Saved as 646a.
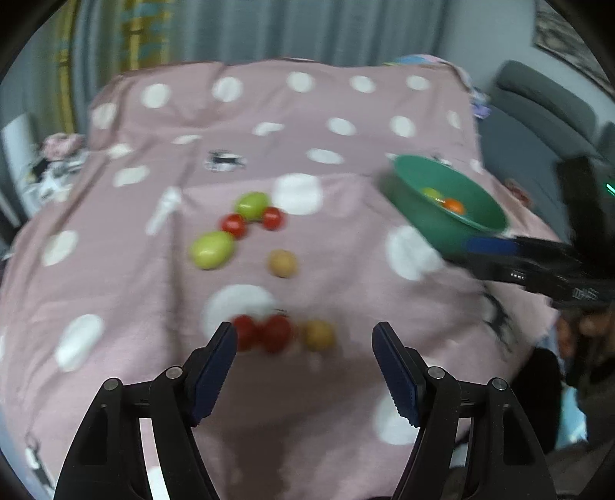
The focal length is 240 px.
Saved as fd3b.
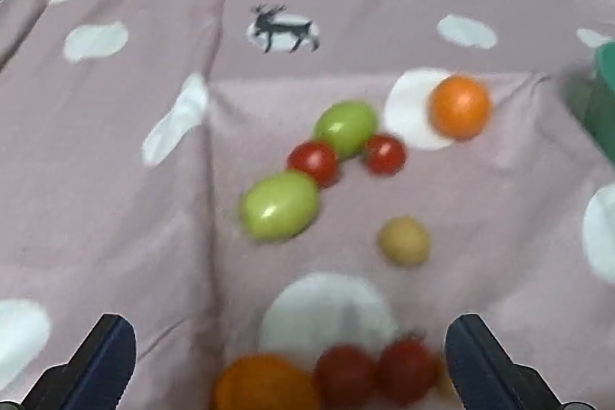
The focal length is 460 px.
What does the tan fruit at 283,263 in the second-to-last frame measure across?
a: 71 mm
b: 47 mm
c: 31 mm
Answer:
c
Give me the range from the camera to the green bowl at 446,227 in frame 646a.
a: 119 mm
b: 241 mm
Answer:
b
